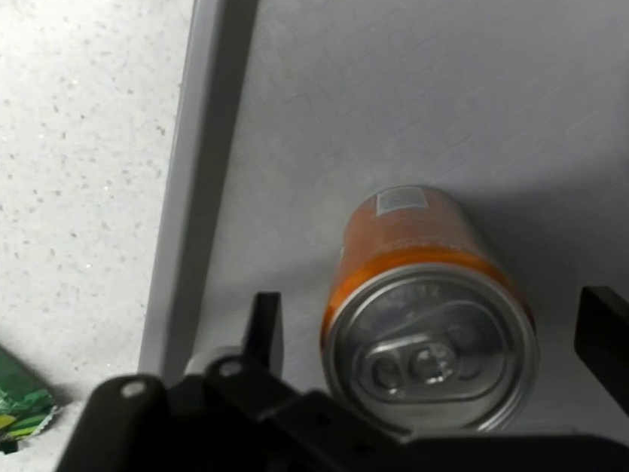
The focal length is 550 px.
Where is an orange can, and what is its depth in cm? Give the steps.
Location: (430, 350)
Edges: (325, 314), (525, 304)
Size in pixels = sqrt((525 - 325)**2 + (314 - 304)**2) = 200 px
True size ~ 5.1 cm
Depth = focal length * true size / size in pixels = 550 * 5.1 / 200 = 14.0 cm
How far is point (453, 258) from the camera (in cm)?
14.0
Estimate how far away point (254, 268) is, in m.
0.252
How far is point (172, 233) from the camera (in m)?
0.245
